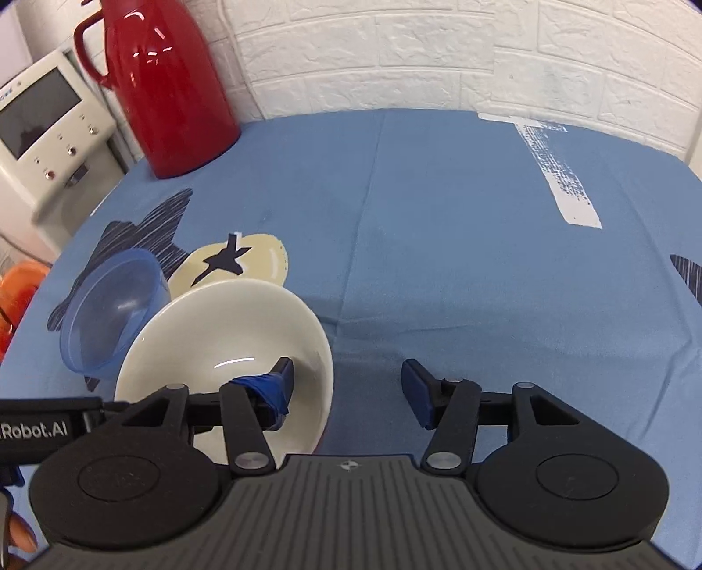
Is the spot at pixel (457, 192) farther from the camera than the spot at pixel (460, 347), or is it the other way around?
the spot at pixel (457, 192)
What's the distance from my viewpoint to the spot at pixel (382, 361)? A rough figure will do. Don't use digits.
seven inches
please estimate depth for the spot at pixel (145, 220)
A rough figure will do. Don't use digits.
twelve inches
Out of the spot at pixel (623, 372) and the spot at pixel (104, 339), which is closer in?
the spot at pixel (623, 372)
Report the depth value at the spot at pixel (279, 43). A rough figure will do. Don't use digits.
thirteen inches
